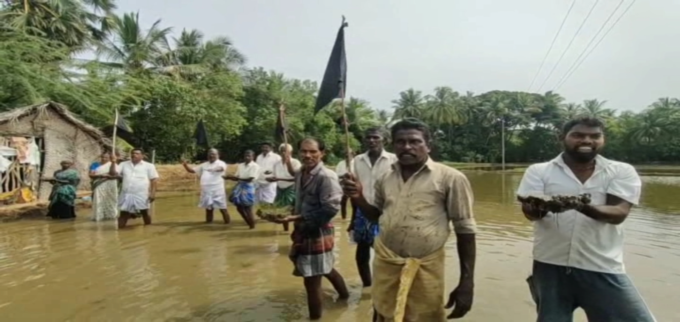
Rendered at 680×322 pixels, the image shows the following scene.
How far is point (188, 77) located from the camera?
87.8 feet

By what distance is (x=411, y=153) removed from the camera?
9.23 ft

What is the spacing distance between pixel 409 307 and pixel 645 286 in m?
3.81

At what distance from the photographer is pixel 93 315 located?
4.31 m

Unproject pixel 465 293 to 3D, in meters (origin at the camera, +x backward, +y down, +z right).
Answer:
(-2.74, 0.76, 0.72)

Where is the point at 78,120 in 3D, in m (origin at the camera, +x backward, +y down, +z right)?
(-12.00, -1.01, -6.55)

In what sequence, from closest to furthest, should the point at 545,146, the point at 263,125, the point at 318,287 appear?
the point at 318,287 < the point at 263,125 < the point at 545,146

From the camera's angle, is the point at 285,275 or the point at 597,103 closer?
the point at 285,275

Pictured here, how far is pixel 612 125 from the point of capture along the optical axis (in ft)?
172

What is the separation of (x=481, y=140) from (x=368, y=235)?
2157 inches

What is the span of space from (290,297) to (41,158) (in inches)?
385

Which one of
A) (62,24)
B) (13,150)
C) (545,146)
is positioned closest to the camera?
(13,150)

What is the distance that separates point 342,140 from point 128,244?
27890 millimetres

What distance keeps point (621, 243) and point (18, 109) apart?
12.1m

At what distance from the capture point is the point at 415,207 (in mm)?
2732

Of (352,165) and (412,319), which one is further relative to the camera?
(352,165)

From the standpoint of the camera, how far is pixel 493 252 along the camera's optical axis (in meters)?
6.88

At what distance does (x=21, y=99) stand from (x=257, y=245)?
1070 centimetres

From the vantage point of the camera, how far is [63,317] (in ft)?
13.9

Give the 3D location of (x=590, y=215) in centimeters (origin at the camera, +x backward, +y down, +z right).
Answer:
(-250, 28, 130)

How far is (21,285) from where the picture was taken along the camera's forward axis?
523 centimetres

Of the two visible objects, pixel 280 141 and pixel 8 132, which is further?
pixel 8 132

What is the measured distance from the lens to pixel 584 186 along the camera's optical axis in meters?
2.71
